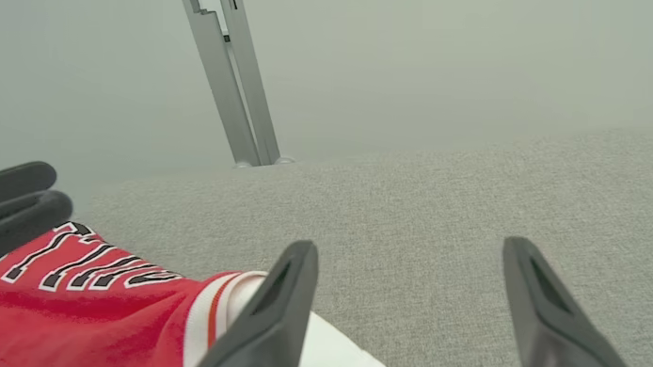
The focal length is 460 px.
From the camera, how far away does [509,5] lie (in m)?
0.639

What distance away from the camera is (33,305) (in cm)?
27.7

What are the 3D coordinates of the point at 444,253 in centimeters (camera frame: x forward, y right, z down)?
(28.6, 7.5, 4.5)

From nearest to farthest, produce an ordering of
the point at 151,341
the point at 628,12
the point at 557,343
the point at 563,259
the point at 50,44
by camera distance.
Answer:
the point at 557,343, the point at 151,341, the point at 563,259, the point at 628,12, the point at 50,44

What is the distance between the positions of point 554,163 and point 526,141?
65mm

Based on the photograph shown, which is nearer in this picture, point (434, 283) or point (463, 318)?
point (463, 318)

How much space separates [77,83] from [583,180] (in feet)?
2.347

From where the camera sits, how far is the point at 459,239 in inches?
11.68

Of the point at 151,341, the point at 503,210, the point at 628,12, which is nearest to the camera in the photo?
the point at 151,341

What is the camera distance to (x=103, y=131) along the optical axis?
0.785 m

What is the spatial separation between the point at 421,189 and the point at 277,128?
0.433m

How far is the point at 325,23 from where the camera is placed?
2.222 feet

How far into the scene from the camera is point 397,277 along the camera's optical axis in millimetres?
274

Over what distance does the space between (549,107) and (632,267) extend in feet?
1.695

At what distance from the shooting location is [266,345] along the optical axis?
7.9 cm

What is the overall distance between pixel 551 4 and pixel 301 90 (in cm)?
38.3

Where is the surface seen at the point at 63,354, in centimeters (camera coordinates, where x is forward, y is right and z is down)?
(23.1, -12.4, 8.1)

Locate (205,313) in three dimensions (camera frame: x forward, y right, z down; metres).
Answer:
(0.211, -0.053, 0.058)

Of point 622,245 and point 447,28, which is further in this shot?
point 447,28

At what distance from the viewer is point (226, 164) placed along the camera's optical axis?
800mm

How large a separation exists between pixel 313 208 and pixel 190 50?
44.7 centimetres

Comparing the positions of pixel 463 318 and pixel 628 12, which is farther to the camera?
pixel 628 12

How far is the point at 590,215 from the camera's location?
0.300 meters
